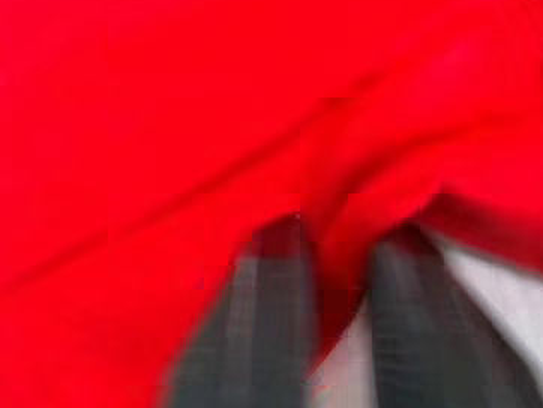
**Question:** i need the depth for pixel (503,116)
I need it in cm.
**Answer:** Pixel (503,116) sits 8.5 cm from the camera.

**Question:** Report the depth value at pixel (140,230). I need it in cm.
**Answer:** Pixel (140,230) lies at roughly 11.7 cm from the camera.

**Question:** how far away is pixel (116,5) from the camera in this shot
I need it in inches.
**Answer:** From the viewpoint of this photo, pixel (116,5) is 4.9 in away.

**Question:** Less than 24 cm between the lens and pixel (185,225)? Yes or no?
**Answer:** Yes

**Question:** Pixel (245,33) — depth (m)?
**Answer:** In camera coordinates, pixel (245,33) has a depth of 0.110 m.

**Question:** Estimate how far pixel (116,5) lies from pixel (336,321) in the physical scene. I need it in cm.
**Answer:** In the real scene, pixel (336,321) and pixel (116,5) are separated by 8.2 cm, point to point.

